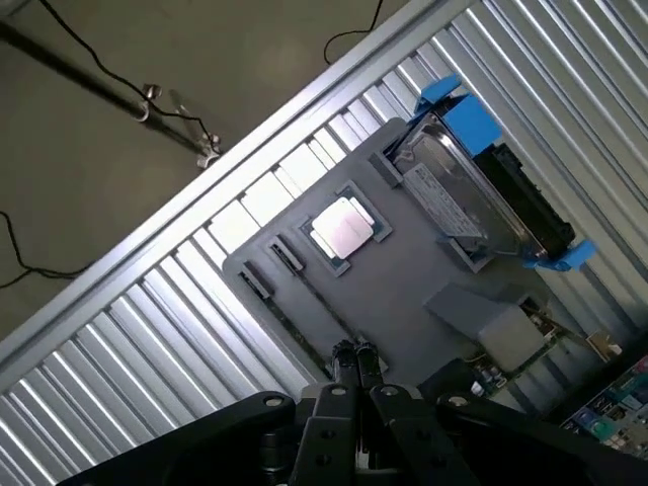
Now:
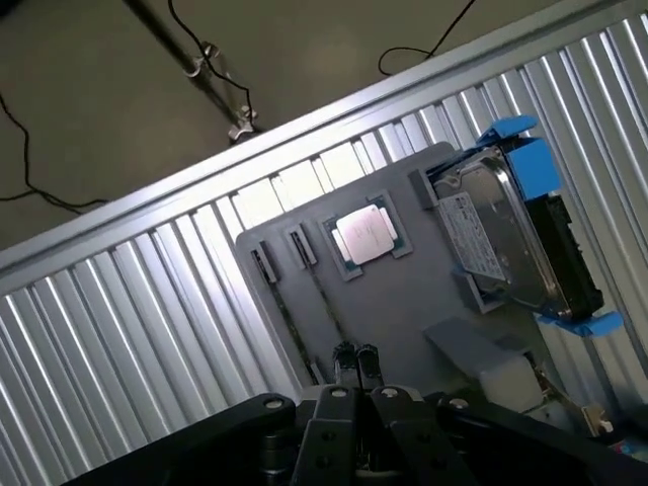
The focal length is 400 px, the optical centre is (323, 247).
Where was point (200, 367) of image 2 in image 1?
[222, 396]
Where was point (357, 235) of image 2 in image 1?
[335, 230]
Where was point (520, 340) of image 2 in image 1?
[521, 287]
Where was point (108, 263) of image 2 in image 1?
[108, 323]
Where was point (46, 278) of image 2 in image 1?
[53, 353]
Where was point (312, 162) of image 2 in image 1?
[274, 172]
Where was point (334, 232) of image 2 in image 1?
[312, 233]
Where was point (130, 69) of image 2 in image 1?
[88, 127]
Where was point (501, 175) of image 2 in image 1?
[444, 139]
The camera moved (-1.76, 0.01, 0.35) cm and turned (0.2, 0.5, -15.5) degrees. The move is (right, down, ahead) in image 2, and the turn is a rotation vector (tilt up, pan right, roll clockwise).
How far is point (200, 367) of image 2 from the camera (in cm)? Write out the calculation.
Same point in image 1: (222, 396)
Lens distortion: small
With the camera's turn undone = (222, 396) rotated by (-0.2, -0.5, 15.5) degrees = (182, 365)
Parallax in x = 182 - 200 = -18 px
Pixels from centre = 182 - 323 = -141 px
Depth = (focal length * move right - pixels from centre * move ahead) / parallax = (400 * (-1.76) - (-141) * 0.35) / (-18) = (-704 - (-49.35)) / (-18) = -654.65 / (-18) = 36.4 cm
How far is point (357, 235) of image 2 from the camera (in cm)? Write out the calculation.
Same point in image 1: (335, 230)
Lens distortion: small
With the camera's turn undone = (335, 230) rotated by (-0.2, -0.5, 15.5) degrees = (335, 235)
Parallax in x = 335 - 357 = -22 px
Pixels from centre = 335 - 323 = 12 px
Depth = (focal length * move right - pixels from centre * move ahead) / parallax = (400 * (-1.76) - 12 * 0.35) / (-22) = (-704 - 4.2) / (-22) = -708.2 / (-22) = 32.2 cm
